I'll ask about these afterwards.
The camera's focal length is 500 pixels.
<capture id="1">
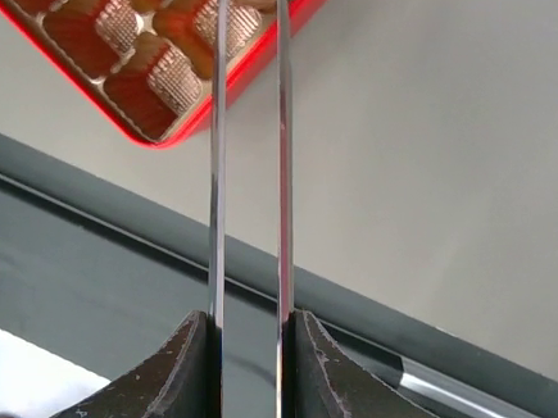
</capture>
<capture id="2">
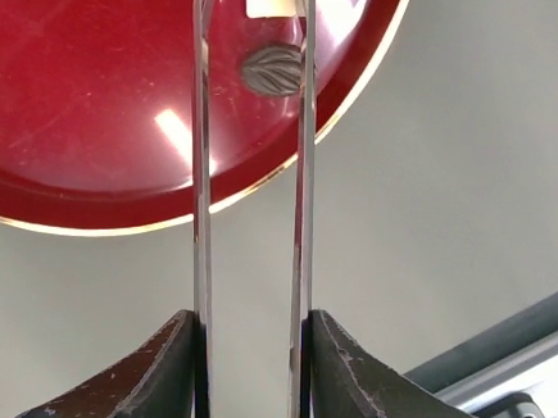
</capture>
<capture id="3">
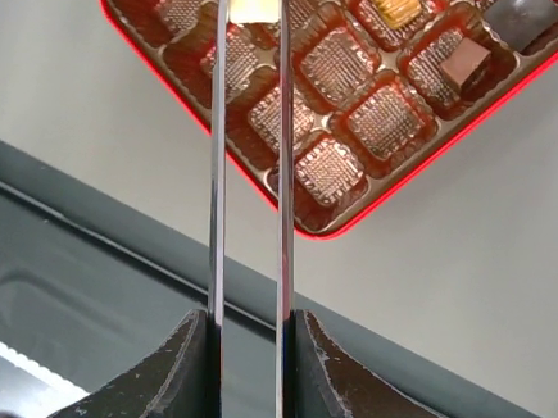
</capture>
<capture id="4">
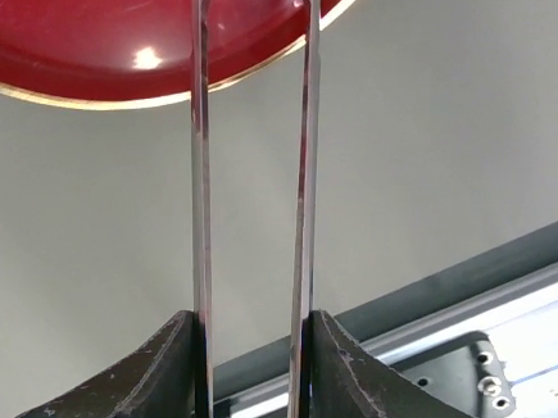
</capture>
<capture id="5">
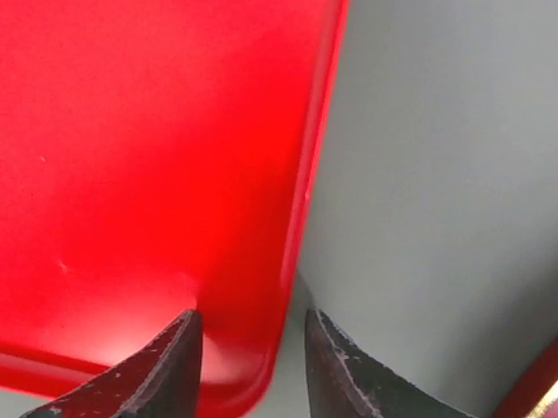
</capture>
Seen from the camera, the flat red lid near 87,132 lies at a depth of 5.5 inches.
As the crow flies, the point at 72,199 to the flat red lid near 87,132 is 0.8 inches.
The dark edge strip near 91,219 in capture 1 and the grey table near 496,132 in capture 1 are 10.6 inches apart.
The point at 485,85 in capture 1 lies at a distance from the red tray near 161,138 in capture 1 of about 6.9 inches.
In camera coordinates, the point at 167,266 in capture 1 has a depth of 13.8 inches.
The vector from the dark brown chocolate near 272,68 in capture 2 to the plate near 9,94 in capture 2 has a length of 5.1 inches.
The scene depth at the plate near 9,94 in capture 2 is 9.6 inches.
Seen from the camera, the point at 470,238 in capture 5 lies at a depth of 5.6 inches.
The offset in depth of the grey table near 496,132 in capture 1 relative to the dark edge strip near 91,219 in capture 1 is -3.0 inches.
